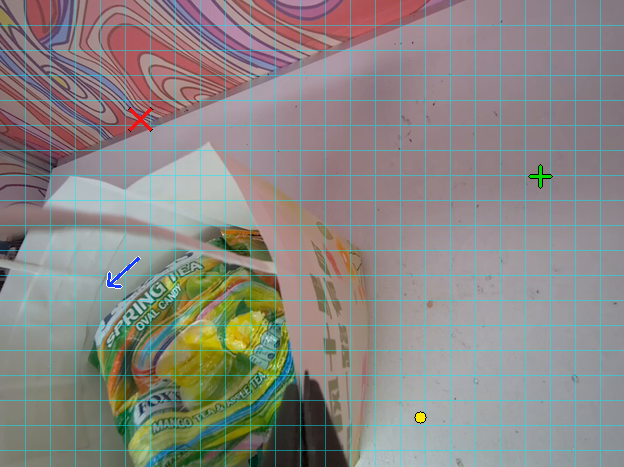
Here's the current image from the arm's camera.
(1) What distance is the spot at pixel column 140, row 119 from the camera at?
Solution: 62.0 cm
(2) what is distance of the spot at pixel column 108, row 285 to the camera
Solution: 21.2 cm
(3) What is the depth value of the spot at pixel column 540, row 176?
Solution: 32.3 cm
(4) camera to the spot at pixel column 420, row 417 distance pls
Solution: 29.5 cm
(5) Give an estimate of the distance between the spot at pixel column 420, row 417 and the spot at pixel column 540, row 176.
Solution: 26.7 cm
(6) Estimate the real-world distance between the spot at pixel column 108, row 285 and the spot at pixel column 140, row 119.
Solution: 53.8 cm
